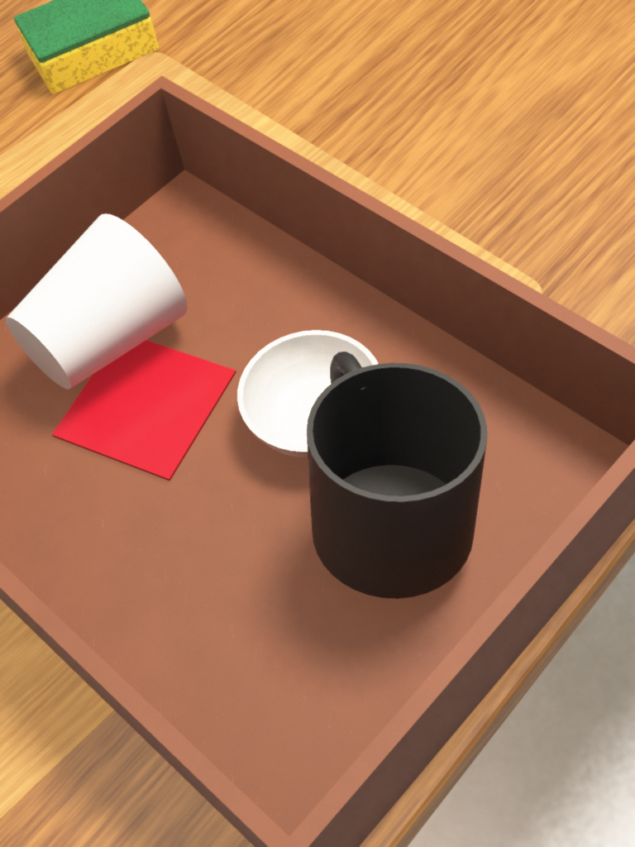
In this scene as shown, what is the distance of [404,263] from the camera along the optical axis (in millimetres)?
658

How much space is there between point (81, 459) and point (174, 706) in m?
0.17

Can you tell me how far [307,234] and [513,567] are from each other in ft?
0.85

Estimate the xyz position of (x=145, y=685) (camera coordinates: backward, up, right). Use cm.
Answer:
(-57.8, -13.5, -8.9)

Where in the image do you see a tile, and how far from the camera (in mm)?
(145, 408), 671 mm

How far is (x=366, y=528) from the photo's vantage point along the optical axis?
52.0 centimetres

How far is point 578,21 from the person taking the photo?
826mm

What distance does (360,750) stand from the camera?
0.55 m

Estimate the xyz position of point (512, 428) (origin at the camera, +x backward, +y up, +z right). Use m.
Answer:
(-0.637, -0.003, 0.111)

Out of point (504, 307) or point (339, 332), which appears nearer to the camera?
point (504, 307)

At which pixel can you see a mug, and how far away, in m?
[393,455], 0.605 m

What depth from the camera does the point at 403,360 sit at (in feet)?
2.20

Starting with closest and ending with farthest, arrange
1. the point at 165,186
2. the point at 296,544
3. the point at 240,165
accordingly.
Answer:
the point at 296,544
the point at 240,165
the point at 165,186

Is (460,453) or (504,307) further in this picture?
(504,307)

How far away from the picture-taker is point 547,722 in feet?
4.49

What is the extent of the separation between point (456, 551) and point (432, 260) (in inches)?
6.91

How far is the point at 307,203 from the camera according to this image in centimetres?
69.1

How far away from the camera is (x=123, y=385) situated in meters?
0.68

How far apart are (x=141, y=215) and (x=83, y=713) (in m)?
0.35
